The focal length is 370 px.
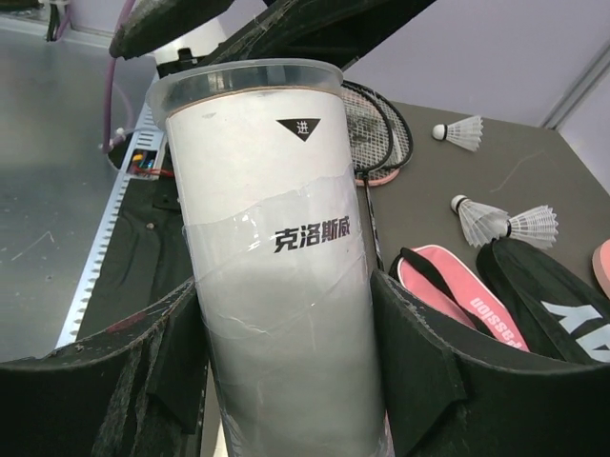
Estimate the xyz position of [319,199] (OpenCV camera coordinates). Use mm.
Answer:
(4, -9, 100)

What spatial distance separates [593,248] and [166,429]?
0.683 meters

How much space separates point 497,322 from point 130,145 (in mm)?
502

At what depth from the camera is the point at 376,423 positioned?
0.372ft

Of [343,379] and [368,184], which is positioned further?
[368,184]

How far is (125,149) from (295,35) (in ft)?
1.461

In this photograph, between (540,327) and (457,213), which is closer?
(540,327)

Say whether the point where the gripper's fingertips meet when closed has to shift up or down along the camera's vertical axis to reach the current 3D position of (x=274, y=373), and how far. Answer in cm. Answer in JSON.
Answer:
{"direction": "down", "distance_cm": 1.8}

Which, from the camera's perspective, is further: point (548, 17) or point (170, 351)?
point (548, 17)

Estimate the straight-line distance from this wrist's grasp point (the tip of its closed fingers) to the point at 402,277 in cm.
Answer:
30.8

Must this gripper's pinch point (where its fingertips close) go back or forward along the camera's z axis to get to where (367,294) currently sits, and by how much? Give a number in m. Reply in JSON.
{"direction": "back", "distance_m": 0.033}

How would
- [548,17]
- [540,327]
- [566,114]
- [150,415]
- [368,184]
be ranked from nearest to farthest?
[150,415] → [540,327] → [368,184] → [548,17] → [566,114]

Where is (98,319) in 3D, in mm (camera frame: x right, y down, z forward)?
(-187, 80, 336)

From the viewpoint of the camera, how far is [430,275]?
0.437 m

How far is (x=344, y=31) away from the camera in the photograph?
13.3cm

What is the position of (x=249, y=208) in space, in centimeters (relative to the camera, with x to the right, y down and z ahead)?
(-1.4, -0.6, 9.5)

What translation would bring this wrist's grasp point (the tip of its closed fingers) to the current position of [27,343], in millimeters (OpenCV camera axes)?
(-231, 74, 162)

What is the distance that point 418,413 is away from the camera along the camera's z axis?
0.092m

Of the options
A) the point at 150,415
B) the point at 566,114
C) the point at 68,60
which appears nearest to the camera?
the point at 150,415

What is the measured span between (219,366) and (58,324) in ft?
0.966

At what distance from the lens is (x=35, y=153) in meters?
0.444

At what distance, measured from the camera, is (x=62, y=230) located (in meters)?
0.386

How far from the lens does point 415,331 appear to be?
0.095 metres

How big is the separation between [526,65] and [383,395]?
840 mm

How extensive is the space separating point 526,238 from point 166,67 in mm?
505

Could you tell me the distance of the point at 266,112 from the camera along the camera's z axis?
94mm

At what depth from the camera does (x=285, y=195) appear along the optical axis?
9.6 cm
